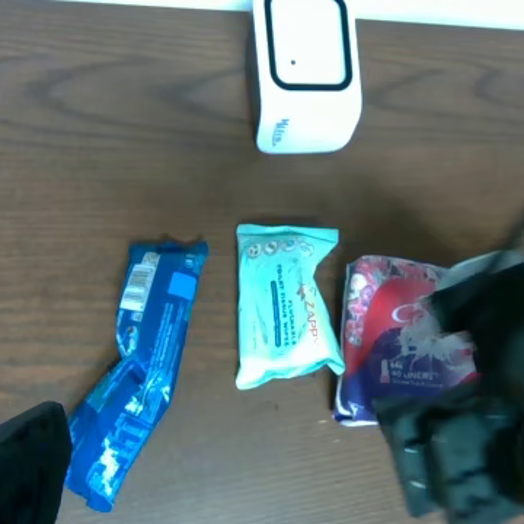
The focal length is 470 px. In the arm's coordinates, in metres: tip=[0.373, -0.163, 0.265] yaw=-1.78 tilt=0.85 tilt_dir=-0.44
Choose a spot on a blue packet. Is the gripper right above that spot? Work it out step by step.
Blue packet: at (115, 419)
Going straight down, the gripper lands at: (193, 440)
Offset right in the image ≈ -0.053 m
Offset up in the image ≈ 0.011 m
Image right, in the arm's axes = (cos(yaw), sin(yaw)) = (cos(-1.78), sin(-1.78)) = (-0.208, -0.978)
Image up, in the arm's axes = (-sin(yaw), cos(yaw)) = (0.978, -0.208)
Move = offset right × image right + offset up × image up = -0.053 × (-0.208, -0.978) + 0.011 × (0.978, -0.208) = (0.022, 0.050) m
Goal = tip + move = (0.373, -0.163) + (0.022, 0.050) = (0.395, -0.113) m
Length of the move = √(0.022² + 0.050²) = 0.055 m
Lined up (within 0.02 m)? 0.055 ≥ 0.02, so no
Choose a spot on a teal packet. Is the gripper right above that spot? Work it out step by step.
Teal packet: at (290, 344)
Going straight down, the gripper lands at: (193, 440)
Offset right in the image ≈ 0.062 m
Offset up in the image ≈ 0.065 m
Image right, in the arm's axes = (cos(yaw), sin(yaw)) = (cos(-1.78), sin(-1.78)) = (-0.208, -0.978)
Image up, in the arm's axes = (-sin(yaw), cos(yaw)) = (0.978, -0.208)
Move = offset right × image right + offset up × image up = 0.062 × (-0.208, -0.978) + 0.065 × (0.978, -0.208) = (0.051, -0.074) m
Goal = tip + move = (0.373, -0.163) + (0.051, -0.074) = (0.424, -0.237) m
Length of the move = √(0.051² + (-0.074)²) = 0.090 m
Lined up (within 0.02 m)? 0.090 ≥ 0.02, so no
